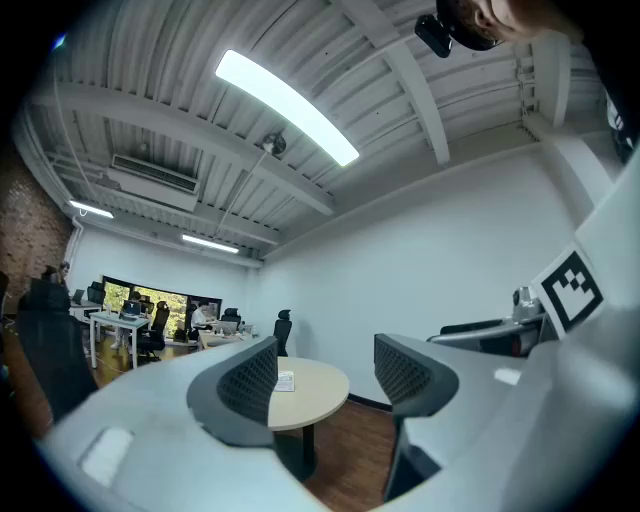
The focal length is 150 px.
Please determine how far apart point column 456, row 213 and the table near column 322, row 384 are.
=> 1.86 m
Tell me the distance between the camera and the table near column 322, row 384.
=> 0.76 m
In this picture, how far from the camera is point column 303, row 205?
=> 2.53 m
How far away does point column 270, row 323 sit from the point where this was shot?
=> 3.11 m
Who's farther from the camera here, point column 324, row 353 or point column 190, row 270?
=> Point column 190, row 270
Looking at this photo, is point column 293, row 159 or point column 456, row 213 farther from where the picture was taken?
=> Point column 293, row 159
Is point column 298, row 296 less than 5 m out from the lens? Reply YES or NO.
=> YES
